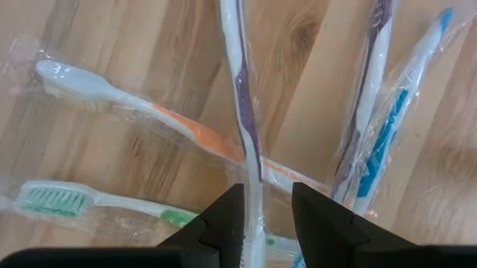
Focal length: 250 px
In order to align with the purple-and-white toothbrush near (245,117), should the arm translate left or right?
Going by the photo, left.
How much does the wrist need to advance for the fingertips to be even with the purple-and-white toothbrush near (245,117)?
The purple-and-white toothbrush near (245,117) is 1.4 inches ahead.
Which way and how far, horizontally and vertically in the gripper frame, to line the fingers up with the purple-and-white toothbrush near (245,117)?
Move 0.5 inches left and 0.8 inches up.
